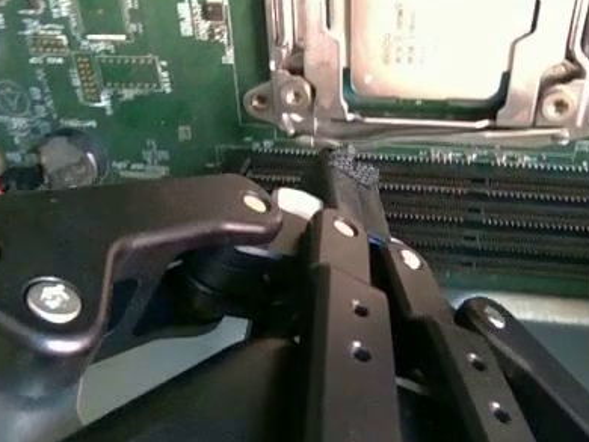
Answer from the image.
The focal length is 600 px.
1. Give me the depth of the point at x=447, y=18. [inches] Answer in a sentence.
The depth of the point at x=447, y=18 is 5.7 inches.
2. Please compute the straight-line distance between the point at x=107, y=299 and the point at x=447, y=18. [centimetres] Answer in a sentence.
The point at x=107, y=299 and the point at x=447, y=18 are 10.9 centimetres apart.
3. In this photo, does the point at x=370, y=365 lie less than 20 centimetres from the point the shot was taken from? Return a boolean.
True
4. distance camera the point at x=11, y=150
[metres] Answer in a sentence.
The distance from the camera to the point at x=11, y=150 is 0.208 metres.
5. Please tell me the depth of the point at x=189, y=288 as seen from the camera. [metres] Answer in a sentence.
The z-distance from the camera to the point at x=189, y=288 is 0.109 metres.
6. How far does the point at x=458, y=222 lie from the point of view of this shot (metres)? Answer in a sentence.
In this image, the depth of the point at x=458, y=222 is roughly 0.183 metres.
